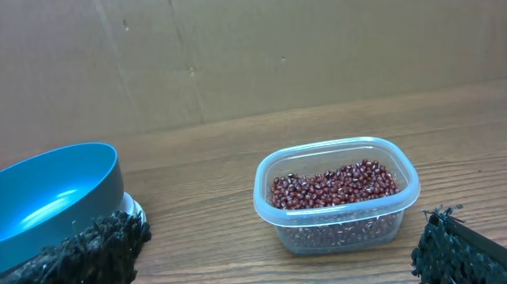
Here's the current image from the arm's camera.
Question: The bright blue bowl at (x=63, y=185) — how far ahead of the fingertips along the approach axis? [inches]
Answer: That'd be 9.2 in.

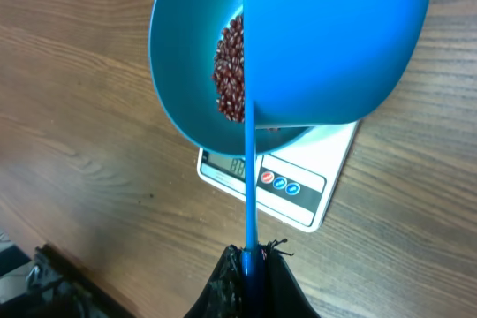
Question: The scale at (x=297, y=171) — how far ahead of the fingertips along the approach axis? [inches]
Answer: That'd be 6.7 in.

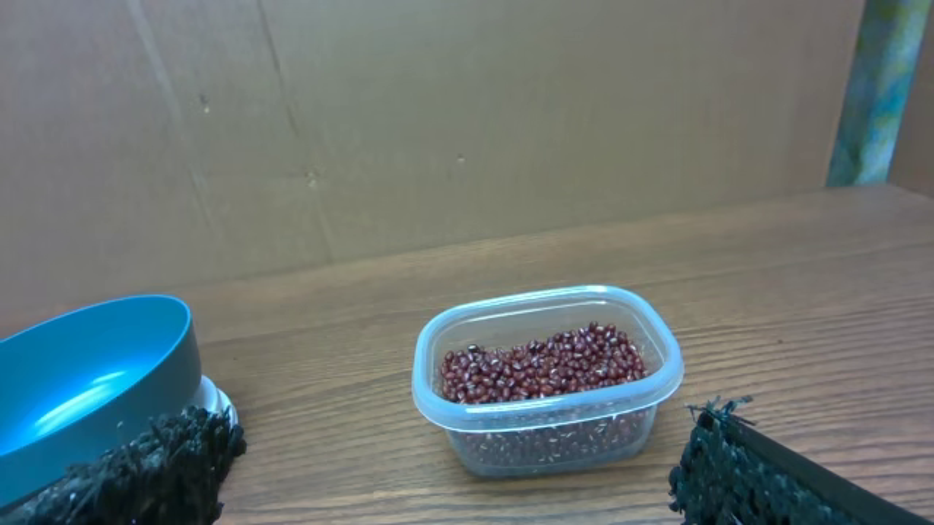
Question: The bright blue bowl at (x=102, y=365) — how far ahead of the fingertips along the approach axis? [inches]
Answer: That'd be 9.2 in.

